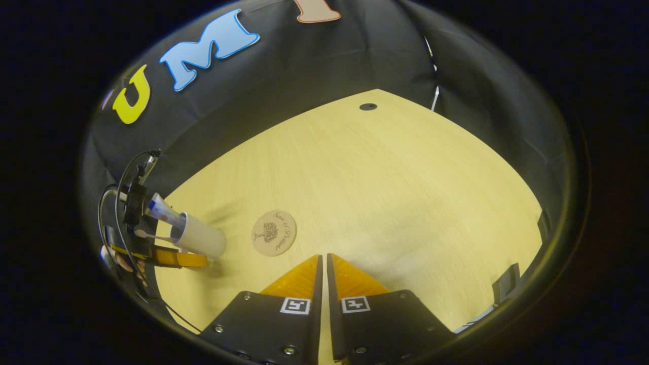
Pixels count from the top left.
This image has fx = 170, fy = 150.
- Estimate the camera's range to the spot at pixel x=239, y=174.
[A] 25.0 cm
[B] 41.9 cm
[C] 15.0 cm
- B
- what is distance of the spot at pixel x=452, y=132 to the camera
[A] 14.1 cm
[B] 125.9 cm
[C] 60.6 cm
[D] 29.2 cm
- D
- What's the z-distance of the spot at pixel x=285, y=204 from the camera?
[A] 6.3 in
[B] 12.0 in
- B
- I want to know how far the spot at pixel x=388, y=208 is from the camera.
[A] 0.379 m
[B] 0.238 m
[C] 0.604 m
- B
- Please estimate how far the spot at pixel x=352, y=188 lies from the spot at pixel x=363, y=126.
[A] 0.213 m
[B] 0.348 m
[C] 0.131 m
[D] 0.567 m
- A
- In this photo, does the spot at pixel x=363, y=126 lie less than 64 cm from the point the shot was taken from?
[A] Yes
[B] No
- A
